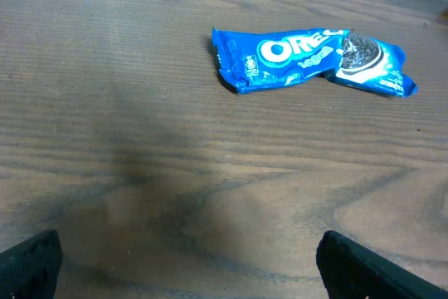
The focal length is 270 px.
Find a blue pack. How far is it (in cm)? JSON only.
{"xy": [267, 61], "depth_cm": 21.6}
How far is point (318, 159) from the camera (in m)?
0.214
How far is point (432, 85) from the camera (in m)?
0.276
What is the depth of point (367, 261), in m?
0.071
